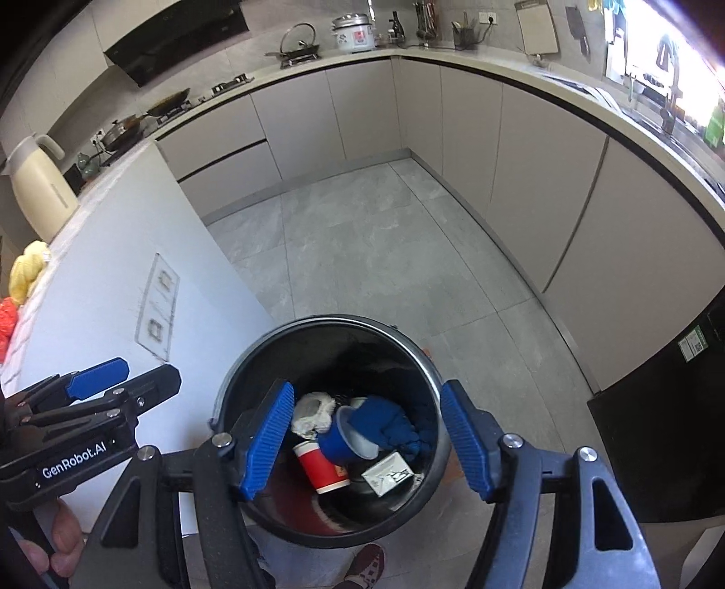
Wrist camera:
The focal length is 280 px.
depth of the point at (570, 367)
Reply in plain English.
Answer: In camera coordinates, the point at (570, 367) has a depth of 82.9 cm.
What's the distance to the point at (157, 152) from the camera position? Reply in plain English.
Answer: The distance between the lens and the point at (157, 152) is 40.1 cm.
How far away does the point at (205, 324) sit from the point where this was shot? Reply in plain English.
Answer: The camera sees the point at (205, 324) at a depth of 50.9 cm.
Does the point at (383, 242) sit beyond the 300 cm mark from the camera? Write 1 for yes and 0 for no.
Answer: 0
